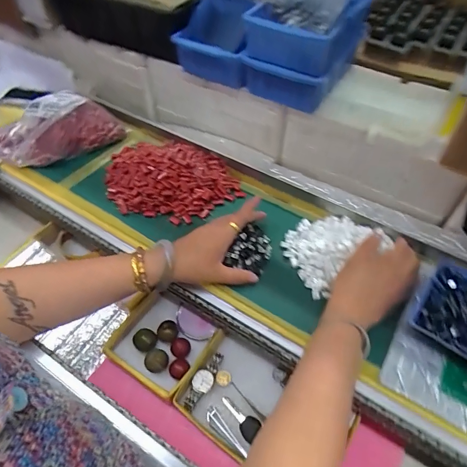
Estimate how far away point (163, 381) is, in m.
0.461
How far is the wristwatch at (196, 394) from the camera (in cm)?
45.8
